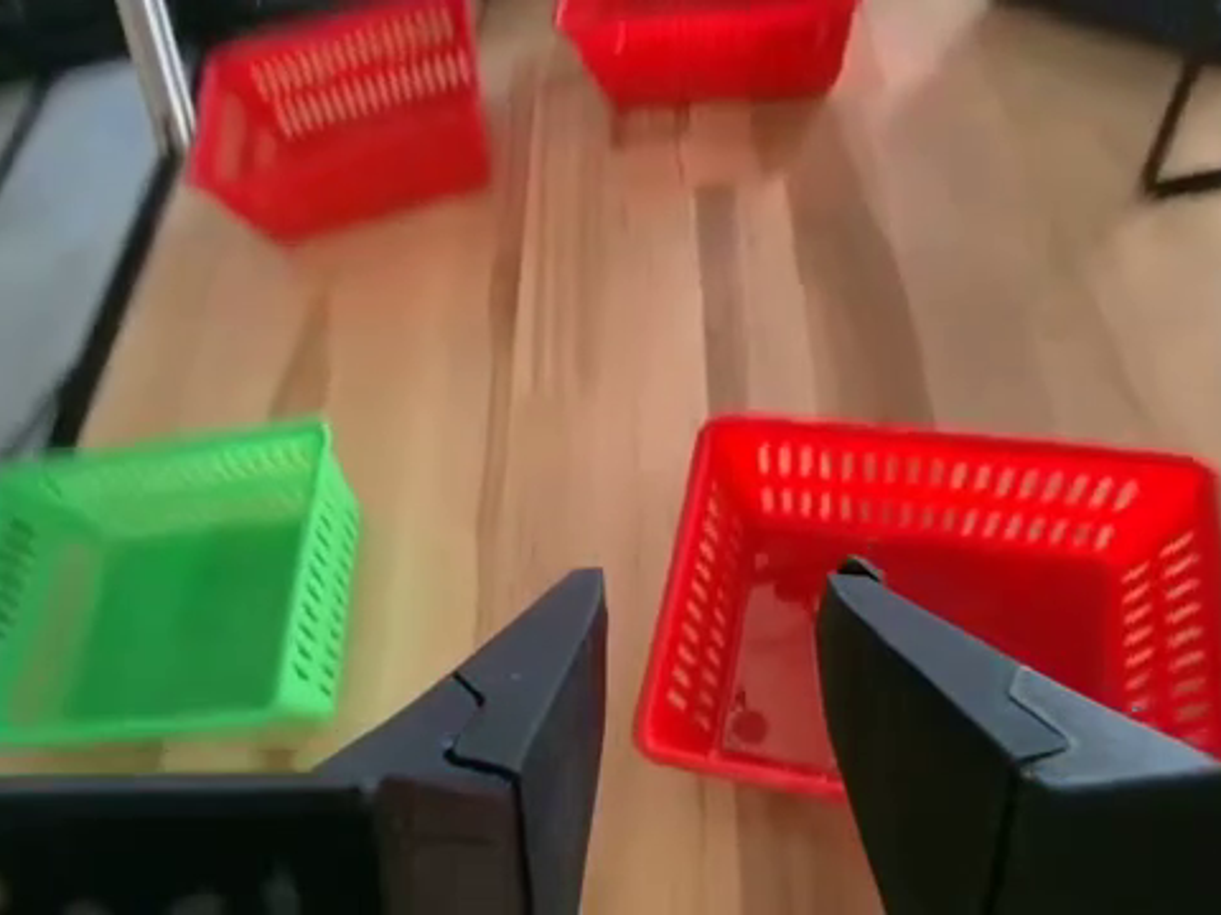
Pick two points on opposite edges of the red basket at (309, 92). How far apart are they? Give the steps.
True span ≈ 16.3 cm
Edges: (194, 159), (476, 81)
Span in the image = √((476 − 194)² + (159 − 81)²) = 293 px
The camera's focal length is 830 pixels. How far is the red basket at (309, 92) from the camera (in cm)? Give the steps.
Distance = focal length × true span / span in the image = 830 × 16.3 / 293 = 46.2 cm
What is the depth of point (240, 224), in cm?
46.5
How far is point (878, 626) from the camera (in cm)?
8.6
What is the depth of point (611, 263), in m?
0.396
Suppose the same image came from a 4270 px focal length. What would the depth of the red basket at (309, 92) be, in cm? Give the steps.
Distance = focal length × true span / span in the image = 4270 × 16.3 / 293 = 237.5 cm
